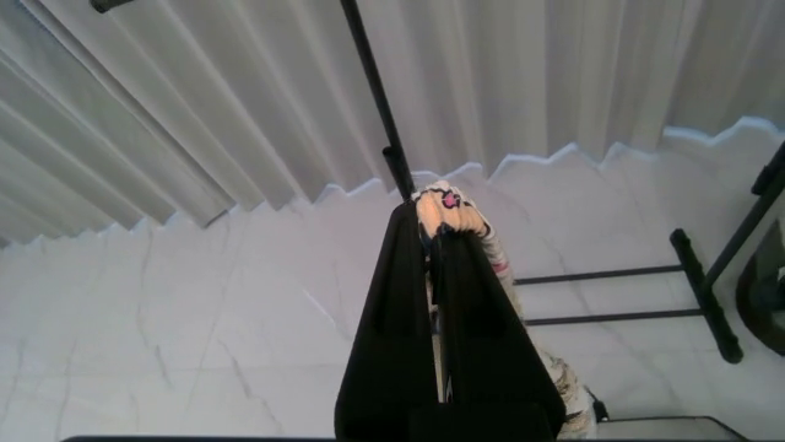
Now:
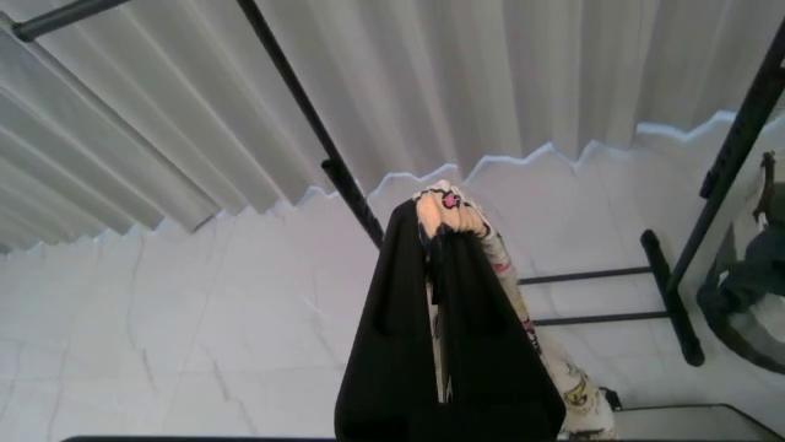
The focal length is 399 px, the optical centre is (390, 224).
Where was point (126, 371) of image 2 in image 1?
[139, 368]
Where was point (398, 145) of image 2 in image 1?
[423, 142]
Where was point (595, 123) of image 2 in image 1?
[622, 124]
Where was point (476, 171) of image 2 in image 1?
[499, 170]
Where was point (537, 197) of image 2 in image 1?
[563, 196]
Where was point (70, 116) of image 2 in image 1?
[89, 103]
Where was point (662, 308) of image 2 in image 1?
[696, 306]
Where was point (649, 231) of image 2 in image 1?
[679, 230]
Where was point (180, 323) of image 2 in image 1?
[195, 319]
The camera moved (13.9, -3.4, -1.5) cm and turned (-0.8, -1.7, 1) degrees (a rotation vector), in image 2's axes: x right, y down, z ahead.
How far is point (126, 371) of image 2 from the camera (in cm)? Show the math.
Same point in image 1: (139, 368)
Lens distortion: small
Corrected for the turn = (139, 368) rotated by (0.8, 1.7, -1) degrees = (159, 363)
Disparity in x = 159 - 126 = 33 px
Pixels from centre = 159 - 390 = -231 px
Depth = (focal length · move right - pixels from centre · move ahead) / disparity = (399 · 13.9 - (-231) · (-1.5)) / 33 = (5546.1 - 346.5) / 33 = 5199.6 / 33 = 157.6 cm
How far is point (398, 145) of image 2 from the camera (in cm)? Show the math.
Same point in image 1: (423, 142)
Lens distortion: small
Corrected for the turn = (423, 142) rotated by (0.8, 1.7, -1) degrees = (434, 135)
Disparity in x = 434 - 398 = 36 px
Pixels from centre = 434 - 390 = 44 px
Depth = (focal length · move right - pixels from centre · move ahead) / disparity = (399 · 13.9 - 44 · (-1.5)) / 36 = (5546.1 - (-66)) / 36 = 5612.1 / 36 = 155.9 cm
